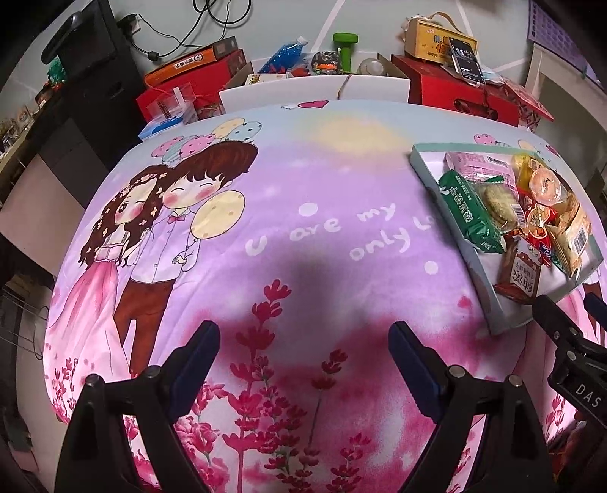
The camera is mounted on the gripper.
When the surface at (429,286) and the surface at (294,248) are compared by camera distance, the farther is the surface at (294,248).
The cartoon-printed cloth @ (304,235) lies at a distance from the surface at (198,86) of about 57.1cm.
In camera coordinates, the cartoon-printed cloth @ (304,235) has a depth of 21.9cm.
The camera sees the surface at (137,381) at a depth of 5.9cm.
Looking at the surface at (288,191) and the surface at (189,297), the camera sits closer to the surface at (189,297).
